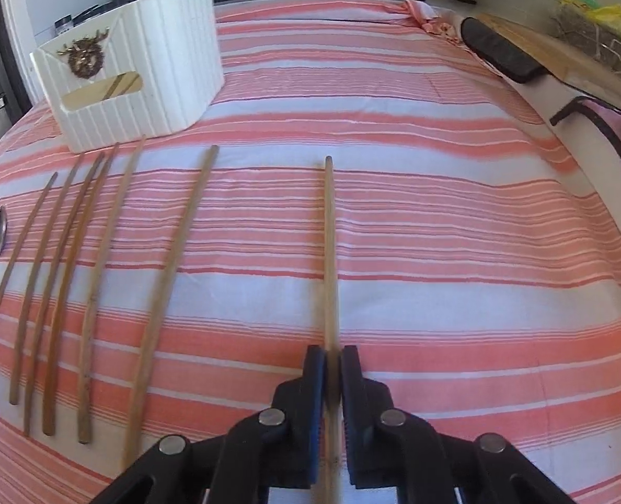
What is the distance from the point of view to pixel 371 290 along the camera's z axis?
14.4 cm

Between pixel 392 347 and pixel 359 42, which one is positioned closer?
pixel 392 347

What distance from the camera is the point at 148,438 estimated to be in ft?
0.34

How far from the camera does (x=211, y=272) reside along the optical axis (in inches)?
6.10

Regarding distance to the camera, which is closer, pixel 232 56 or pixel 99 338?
pixel 99 338

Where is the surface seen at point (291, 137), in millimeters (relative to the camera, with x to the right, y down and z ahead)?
(-14, -84, 225)

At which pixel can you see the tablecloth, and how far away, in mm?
(440, 222), 168 mm

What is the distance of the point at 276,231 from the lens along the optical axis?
0.17 m

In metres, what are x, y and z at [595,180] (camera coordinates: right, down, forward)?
(0.216, -0.060, 0.169)

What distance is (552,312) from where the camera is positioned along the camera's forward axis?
0.417ft

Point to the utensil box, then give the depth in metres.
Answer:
(132,75), 0.201 metres

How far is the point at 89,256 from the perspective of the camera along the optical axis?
0.542 feet

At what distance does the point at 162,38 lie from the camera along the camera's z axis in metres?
0.18

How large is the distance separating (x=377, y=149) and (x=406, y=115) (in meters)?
0.06

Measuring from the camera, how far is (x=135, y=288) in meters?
0.15

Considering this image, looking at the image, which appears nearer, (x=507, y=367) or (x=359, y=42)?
(x=507, y=367)

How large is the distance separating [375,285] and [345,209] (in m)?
0.05

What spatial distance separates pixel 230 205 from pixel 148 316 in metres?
0.08

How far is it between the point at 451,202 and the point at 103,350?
0.21 metres
